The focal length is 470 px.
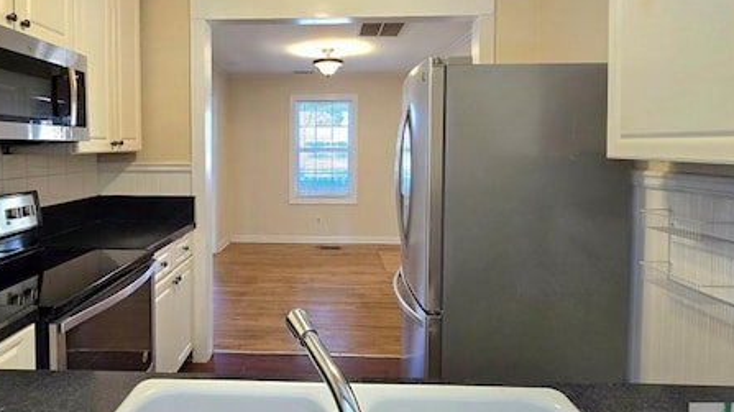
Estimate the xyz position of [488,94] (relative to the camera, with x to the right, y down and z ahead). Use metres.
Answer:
(0.42, -0.40, 1.70)

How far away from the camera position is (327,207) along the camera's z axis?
657 cm

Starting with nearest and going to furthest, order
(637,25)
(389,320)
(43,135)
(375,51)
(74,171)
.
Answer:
1. (637,25)
2. (43,135)
3. (74,171)
4. (389,320)
5. (375,51)

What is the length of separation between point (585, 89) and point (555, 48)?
0.93 metres

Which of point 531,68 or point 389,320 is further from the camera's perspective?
point 389,320

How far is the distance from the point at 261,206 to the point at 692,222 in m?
5.52

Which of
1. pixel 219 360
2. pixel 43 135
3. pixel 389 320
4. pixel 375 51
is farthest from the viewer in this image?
pixel 375 51

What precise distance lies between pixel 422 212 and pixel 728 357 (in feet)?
3.10

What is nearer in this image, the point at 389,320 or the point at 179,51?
the point at 179,51

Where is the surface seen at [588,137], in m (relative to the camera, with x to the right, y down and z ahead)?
(0.77, -0.25, 1.73)

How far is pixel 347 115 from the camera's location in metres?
6.44

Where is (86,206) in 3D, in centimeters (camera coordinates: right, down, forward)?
(-161, 0, 253)

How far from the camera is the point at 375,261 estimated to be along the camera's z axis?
18.2ft

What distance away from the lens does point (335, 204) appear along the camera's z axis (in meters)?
6.56

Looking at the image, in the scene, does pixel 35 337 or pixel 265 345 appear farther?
pixel 265 345

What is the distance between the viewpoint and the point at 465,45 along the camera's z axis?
13.5 feet

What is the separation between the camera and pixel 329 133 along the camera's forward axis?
6491 millimetres

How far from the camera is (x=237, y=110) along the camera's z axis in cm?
625

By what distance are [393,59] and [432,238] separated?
388 centimetres

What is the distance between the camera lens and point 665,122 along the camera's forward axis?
3.70 feet

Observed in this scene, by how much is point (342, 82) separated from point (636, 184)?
5.00m

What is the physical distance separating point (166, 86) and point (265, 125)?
12.1 ft

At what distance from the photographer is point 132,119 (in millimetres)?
2480
